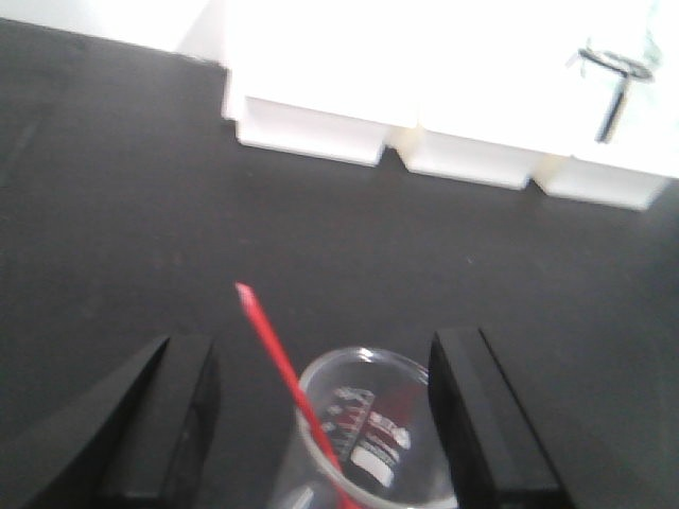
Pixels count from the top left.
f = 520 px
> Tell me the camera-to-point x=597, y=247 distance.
Its depth is about 47.9 cm.
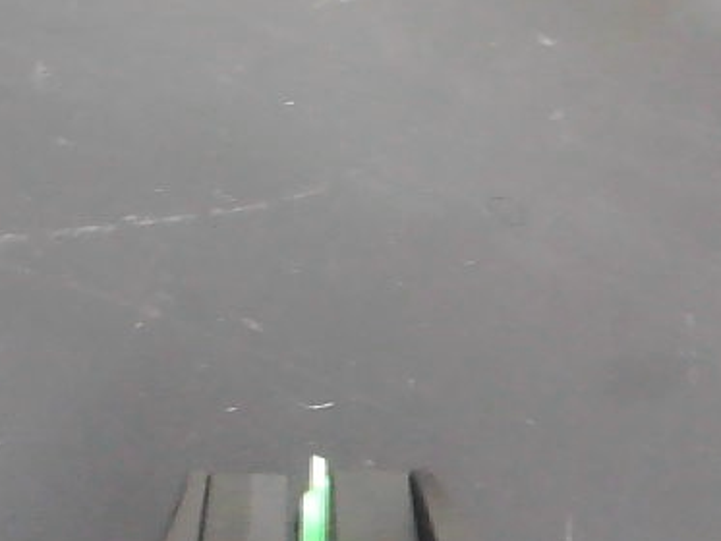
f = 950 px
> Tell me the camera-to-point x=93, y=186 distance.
Its depth is about 25.7 cm.
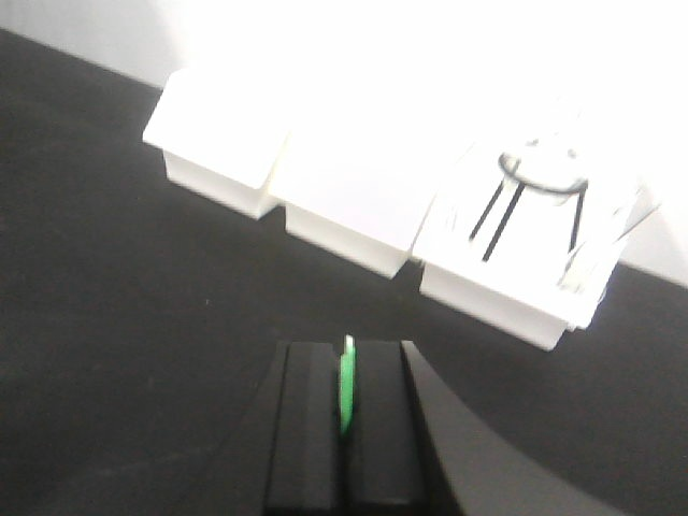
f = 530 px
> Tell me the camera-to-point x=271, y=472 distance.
Its depth is about 7.7 cm.
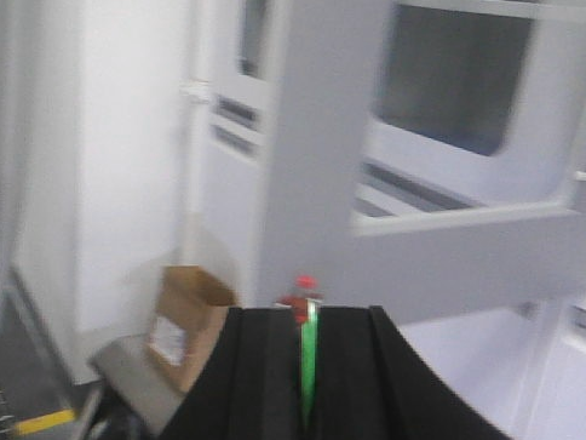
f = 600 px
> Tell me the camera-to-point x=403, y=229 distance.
Its depth is about 49.9 cm.
